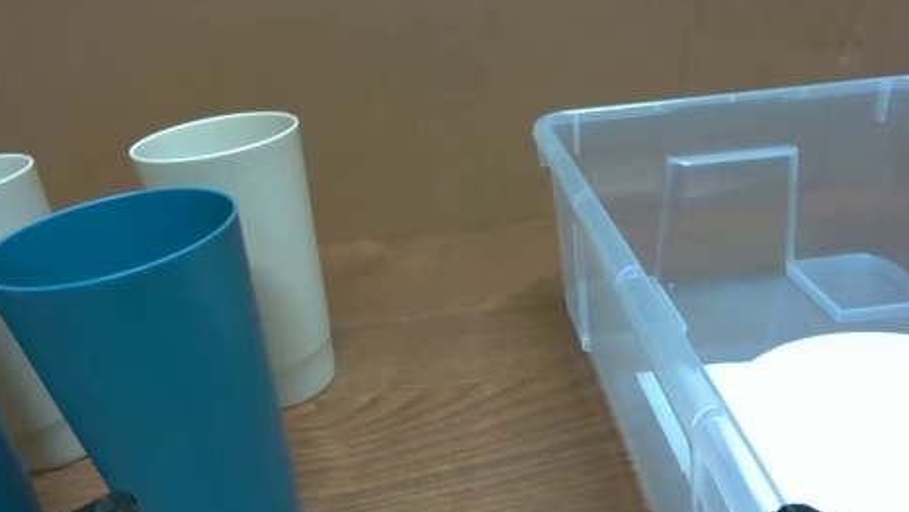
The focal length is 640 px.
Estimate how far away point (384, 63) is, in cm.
54.1
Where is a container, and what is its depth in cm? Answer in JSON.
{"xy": [782, 217], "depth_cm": 45.4}
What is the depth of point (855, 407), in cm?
31.7
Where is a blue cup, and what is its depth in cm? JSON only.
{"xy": [114, 280], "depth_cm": 19.9}
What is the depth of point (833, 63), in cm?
56.7
